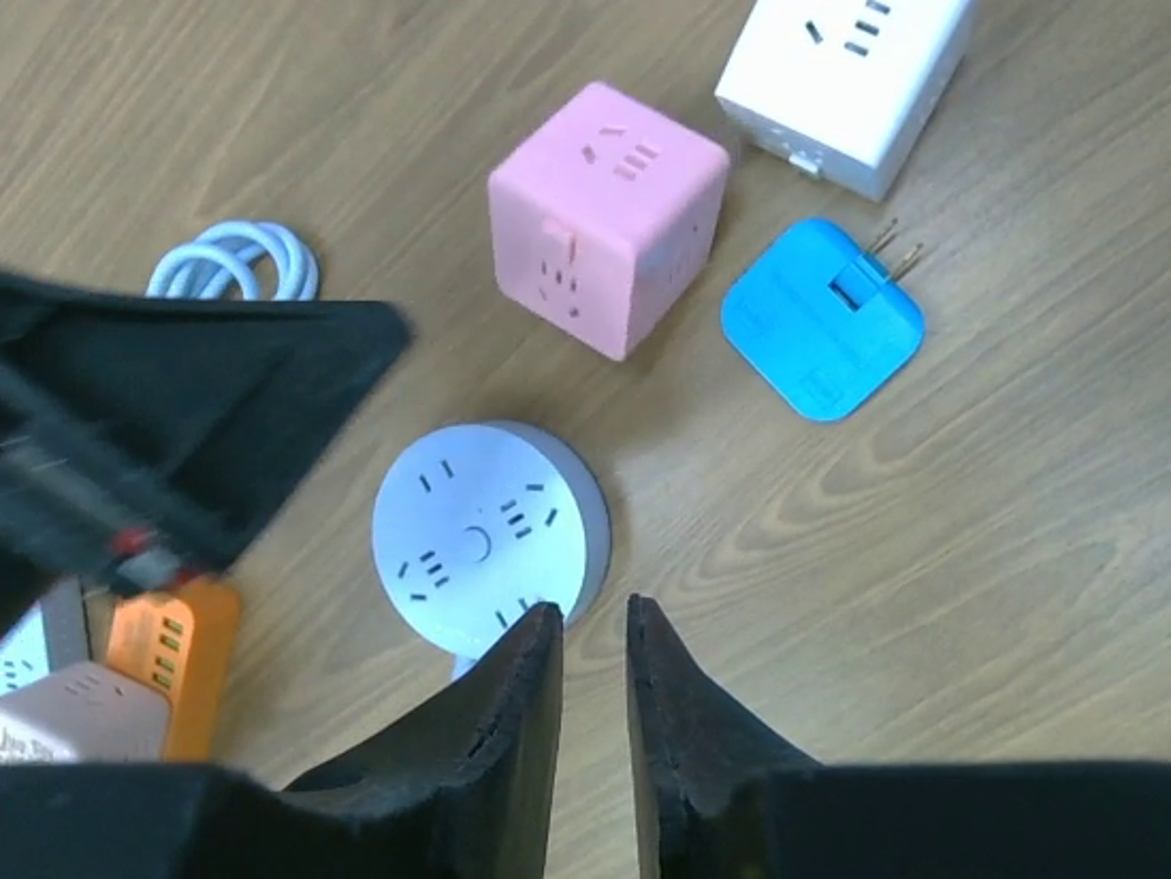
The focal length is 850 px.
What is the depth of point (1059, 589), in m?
0.311
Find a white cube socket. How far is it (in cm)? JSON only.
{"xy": [843, 71], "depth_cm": 25.5}
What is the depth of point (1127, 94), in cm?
28.3
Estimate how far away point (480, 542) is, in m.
0.351
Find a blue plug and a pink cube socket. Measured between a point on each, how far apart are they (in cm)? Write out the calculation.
Blue plug: pixel (822, 336), depth ≈ 30.9 cm
Pink cube socket: pixel (608, 214), depth ≈ 26.0 cm
Difference in the image plane ≈ 8.2 cm
Depth difference = 30.9 - 26.0 = 4.9 cm
Total distance = sqrt(difference in the image plane^2 + depth difference^2) = sqrt(8.2^2 + 4.9^2) = 9.6 cm
